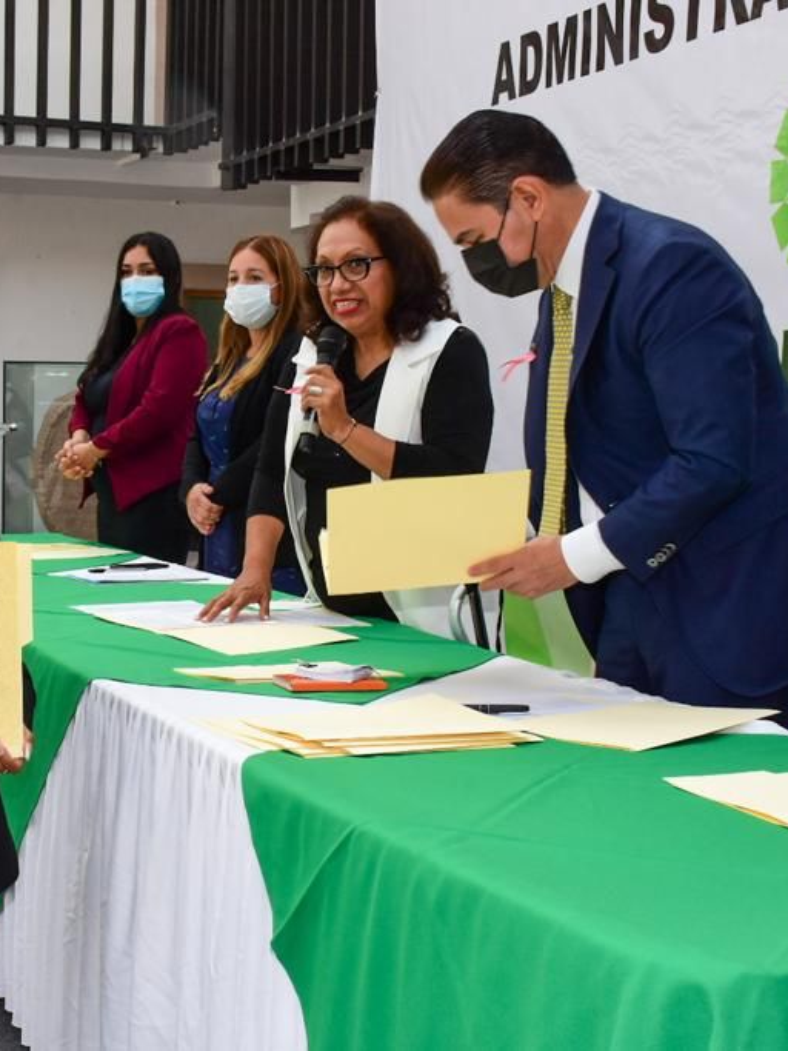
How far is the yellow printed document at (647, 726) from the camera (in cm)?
193.9
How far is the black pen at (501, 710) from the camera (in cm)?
205.7
